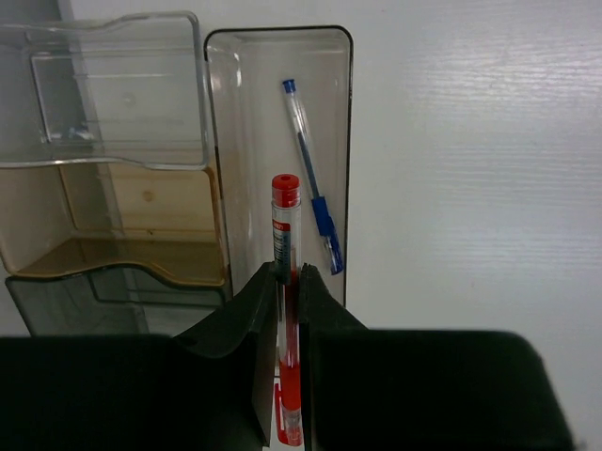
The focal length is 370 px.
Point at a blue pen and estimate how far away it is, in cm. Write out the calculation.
Pixel: (295, 108)
Opposite edges: (288, 80), (337, 272)
Size in the image = sqrt((337 - 288)^2 + (272 - 80)^2) = 198 px
Actual size ≈ 14.6 cm
Depth = focal length * actual size / size in the image = 370 * 14.6 / 198 = 27.3 cm
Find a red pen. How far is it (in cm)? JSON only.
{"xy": [285, 183], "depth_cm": 11.4}
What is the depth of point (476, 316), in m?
0.300
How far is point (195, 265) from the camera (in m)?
0.266
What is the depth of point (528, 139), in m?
0.244
